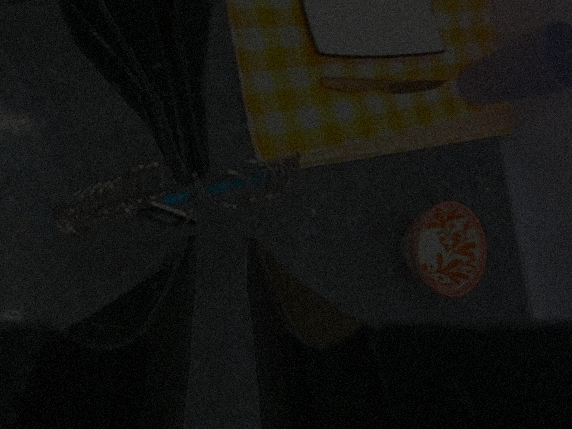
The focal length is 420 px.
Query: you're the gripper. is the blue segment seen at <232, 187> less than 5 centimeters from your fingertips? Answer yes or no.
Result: Yes
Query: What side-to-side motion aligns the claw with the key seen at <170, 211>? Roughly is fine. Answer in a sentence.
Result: Taken left-right from the claw, the key seen at <170, 211> is located 2 centimeters to the left.
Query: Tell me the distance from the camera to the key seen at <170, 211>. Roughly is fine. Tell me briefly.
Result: The key seen at <170, 211> sits 18 centimeters from the camera.
